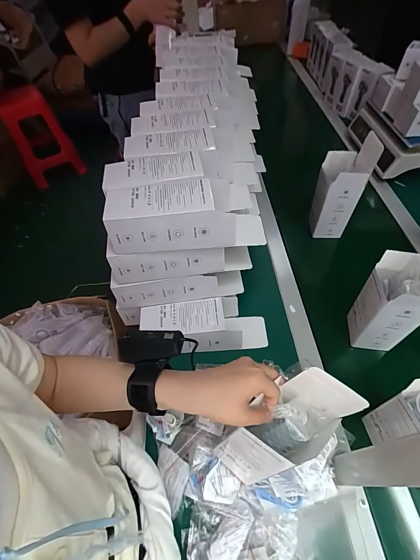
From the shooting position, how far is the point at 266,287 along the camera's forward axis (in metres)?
0.706

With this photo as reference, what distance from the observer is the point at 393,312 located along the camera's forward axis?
45.6cm

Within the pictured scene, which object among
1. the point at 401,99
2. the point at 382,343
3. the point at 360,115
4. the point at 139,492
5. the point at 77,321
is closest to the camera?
the point at 139,492

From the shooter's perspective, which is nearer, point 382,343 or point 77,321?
point 382,343

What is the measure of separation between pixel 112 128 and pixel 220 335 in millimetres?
1180

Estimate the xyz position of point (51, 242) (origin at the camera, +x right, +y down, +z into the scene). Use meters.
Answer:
(-1.086, -0.258, 1.975)

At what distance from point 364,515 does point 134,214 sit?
55.3 cm

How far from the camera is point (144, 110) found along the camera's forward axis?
0.600 meters

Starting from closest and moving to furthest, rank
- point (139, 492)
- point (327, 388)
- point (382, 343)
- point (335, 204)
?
1. point (327, 388)
2. point (139, 492)
3. point (382, 343)
4. point (335, 204)

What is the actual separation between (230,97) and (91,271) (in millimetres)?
1785

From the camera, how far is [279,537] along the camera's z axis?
39.8 centimetres

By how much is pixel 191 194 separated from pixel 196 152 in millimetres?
132

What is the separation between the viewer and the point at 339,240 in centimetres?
99.8

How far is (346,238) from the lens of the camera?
0.989 metres

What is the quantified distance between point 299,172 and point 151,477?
1.778 meters

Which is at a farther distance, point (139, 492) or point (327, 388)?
point (139, 492)

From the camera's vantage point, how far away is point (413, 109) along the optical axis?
0.716m

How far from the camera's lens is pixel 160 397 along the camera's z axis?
30.8cm

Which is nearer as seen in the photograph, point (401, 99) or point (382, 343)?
point (382, 343)

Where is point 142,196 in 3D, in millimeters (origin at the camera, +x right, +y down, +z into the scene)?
(-103, -127, 438)

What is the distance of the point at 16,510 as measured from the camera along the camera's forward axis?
7.50 inches

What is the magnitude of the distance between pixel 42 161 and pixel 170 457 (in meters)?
2.114

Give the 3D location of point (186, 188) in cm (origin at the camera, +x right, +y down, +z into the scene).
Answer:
(-3.6, -14.0, 44.1)
